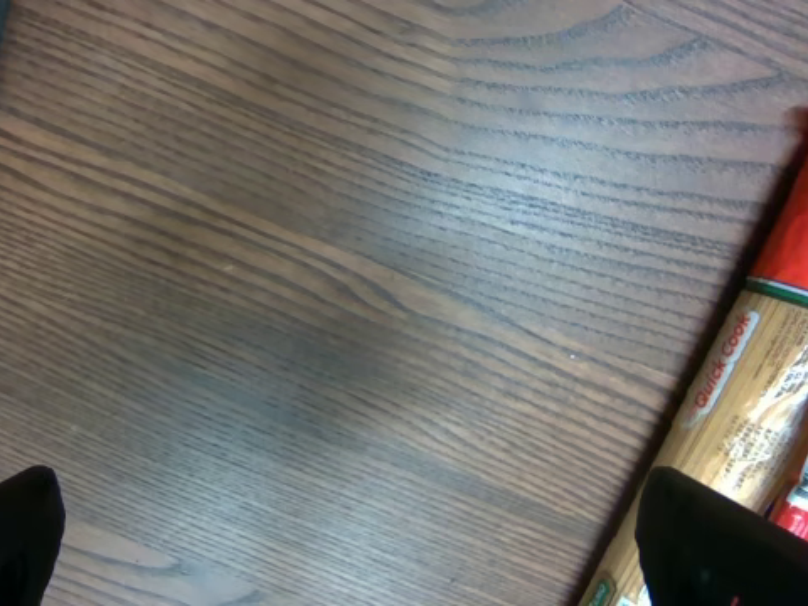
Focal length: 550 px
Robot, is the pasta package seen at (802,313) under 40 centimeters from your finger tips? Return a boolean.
true
